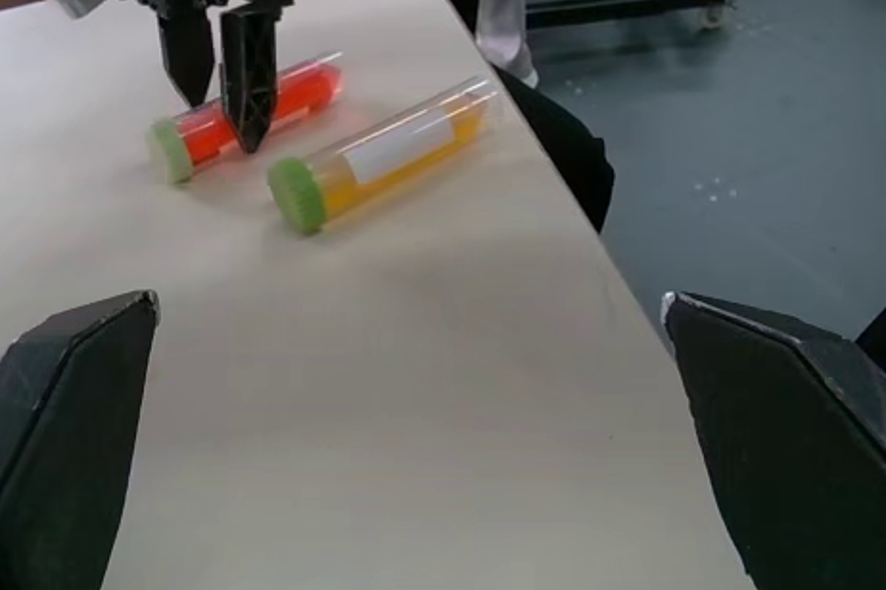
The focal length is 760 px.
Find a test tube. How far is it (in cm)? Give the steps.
Position in the image: (319, 186)
Edges: (376, 125), (404, 180)
Size in the image = √((404 - 376)² + (180 - 125)²) = 62 px
Actual size ≈ 3.0 cm
Depth = focal length · actual size / size in the image = 760 · 3.0 / 62 = 36.8 cm
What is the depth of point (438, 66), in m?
0.462
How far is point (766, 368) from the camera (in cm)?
8.0
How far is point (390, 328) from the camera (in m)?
0.311
